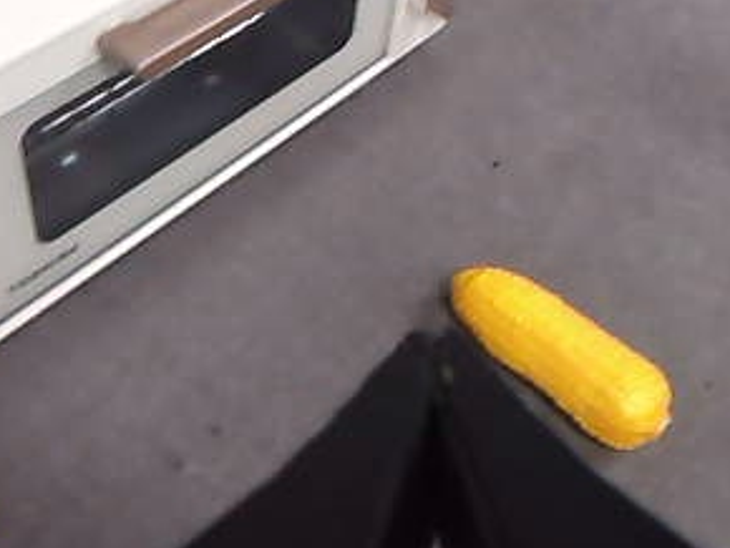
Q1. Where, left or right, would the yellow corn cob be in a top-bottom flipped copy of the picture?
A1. right

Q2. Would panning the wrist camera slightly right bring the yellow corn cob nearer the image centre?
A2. yes

